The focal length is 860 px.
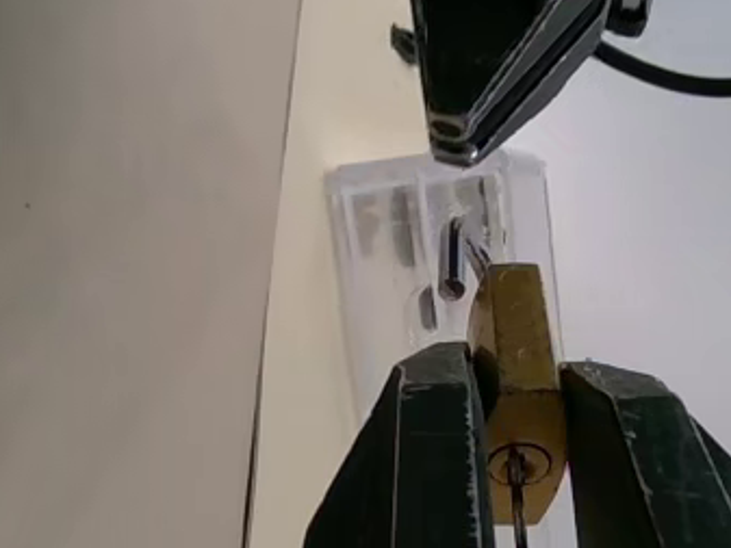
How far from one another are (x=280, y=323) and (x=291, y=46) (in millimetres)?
152

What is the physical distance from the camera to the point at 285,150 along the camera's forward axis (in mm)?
433

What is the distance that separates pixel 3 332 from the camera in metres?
0.221

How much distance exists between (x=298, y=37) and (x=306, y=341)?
16.2 centimetres

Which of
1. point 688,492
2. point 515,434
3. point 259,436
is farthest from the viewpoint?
point 259,436

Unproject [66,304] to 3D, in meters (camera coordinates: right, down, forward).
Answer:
(-0.082, 0.009, 0.246)

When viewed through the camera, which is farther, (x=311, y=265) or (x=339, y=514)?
(x=311, y=265)

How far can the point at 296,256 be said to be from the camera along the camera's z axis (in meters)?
0.426

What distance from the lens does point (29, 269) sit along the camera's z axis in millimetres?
233

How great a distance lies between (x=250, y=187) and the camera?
1.269 ft

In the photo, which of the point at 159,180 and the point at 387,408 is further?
the point at 159,180

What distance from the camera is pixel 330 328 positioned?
0.440 m

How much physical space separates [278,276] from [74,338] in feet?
0.554

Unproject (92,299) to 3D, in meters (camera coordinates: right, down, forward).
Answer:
(-0.079, 0.008, 0.257)

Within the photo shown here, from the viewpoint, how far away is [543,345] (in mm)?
101

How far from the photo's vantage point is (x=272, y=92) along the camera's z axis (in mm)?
423

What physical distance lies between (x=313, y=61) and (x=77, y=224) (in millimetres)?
242
